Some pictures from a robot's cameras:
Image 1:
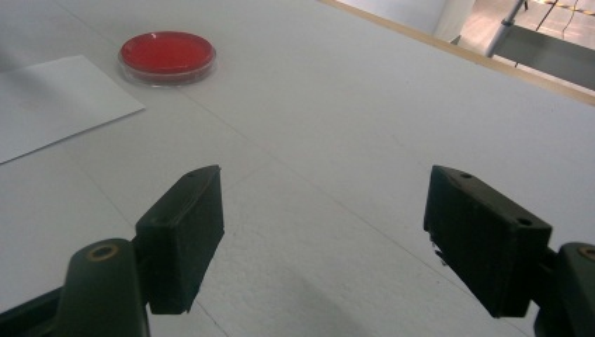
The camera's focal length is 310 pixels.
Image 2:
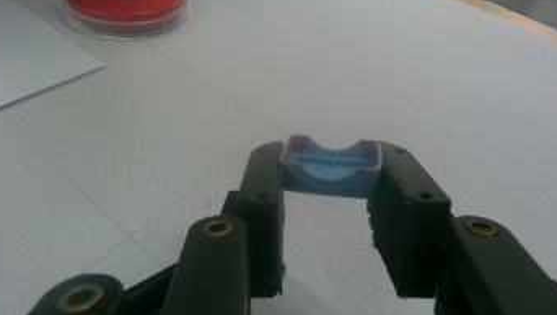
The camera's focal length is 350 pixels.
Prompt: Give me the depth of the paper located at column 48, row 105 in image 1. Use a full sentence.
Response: The paper located at column 48, row 105 in image 1 appears at a camera distance of 0.212 m.

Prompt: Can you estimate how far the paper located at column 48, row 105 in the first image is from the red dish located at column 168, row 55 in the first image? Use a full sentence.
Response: The red dish located at column 168, row 55 in the first image and the paper located at column 48, row 105 in the first image are 0.095 m apart.

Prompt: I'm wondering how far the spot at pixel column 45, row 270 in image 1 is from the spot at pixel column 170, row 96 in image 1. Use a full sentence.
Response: The actual distance between the spot at pixel column 170, row 96 in image 1 and the spot at pixel column 45, row 270 in image 1 is close to 0.147 m.

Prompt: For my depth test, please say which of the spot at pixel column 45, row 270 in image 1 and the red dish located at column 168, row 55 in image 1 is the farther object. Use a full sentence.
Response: Checking the spot at pixel column 45, row 270 in image 1 against the red dish located at column 168, row 55 in image 1, the farther from the camera turns out to be the red dish located at column 168, row 55 in image 1.

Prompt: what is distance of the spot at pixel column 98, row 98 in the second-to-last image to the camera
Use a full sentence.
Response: The distance between the camera and the spot at pixel column 98, row 98 in the second-to-last image comes out to 0.224 m.

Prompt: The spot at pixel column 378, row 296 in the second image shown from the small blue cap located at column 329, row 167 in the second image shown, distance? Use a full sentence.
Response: The distance from the spot at pixel column 378, row 296 in the second image shown to the small blue cap located at column 329, row 167 in the second image shown is 0.078 m.

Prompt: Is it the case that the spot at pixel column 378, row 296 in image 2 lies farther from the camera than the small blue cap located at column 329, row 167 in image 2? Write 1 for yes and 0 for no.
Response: 1

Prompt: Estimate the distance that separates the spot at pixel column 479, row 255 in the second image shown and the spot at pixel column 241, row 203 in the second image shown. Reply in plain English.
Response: Straight-line distance, the spot at pixel column 479, row 255 in the second image shown to the spot at pixel column 241, row 203 in the second image shown: 0.045 m.

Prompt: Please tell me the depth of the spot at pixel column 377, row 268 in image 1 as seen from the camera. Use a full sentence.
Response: The spot at pixel column 377, row 268 in image 1 sits 0.154 m from the camera.

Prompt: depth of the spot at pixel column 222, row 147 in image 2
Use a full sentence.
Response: Along the camera's viewing axis, the spot at pixel column 222, row 147 in image 2 is 0.180 m out.

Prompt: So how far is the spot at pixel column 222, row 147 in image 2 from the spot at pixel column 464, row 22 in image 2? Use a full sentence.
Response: From the spot at pixel column 222, row 147 in image 2 to the spot at pixel column 464, row 22 in image 2 it is 0.289 m.

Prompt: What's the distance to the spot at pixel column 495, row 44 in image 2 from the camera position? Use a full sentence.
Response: The depth at the spot at pixel column 495, row 44 in image 2 is 0.308 m.

